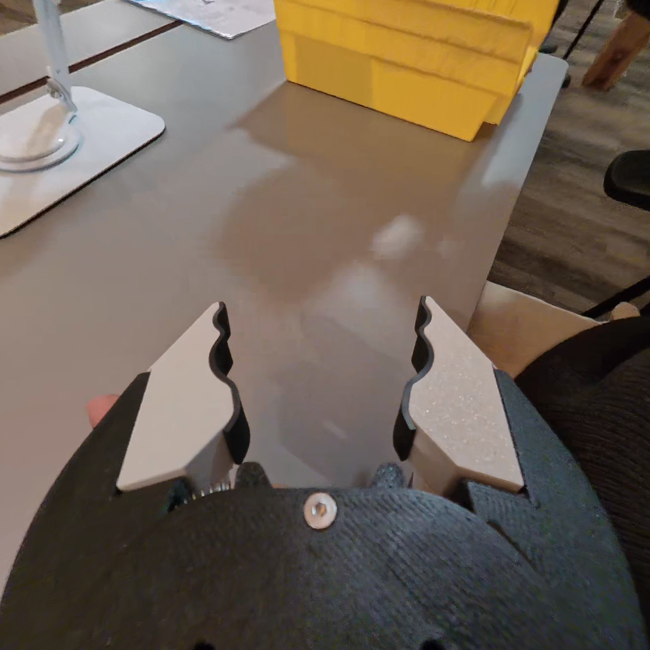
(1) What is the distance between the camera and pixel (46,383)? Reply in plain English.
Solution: From where the picture was taken, pixel (46,383) is about 183 millimeters away.
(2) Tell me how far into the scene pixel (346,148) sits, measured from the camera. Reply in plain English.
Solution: Along the camera's viewing axis, pixel (346,148) is 315 millimeters out.
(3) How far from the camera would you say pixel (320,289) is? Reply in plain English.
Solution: In this image, the depth of pixel (320,289) is roughly 226 millimeters.
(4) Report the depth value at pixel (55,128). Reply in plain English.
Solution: Pixel (55,128) has a depth from the camera of 291 millimeters.
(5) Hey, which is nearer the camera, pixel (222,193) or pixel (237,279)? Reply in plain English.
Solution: Of pixel (237,279) and pixel (222,193), the one nearer the lens is pixel (237,279).
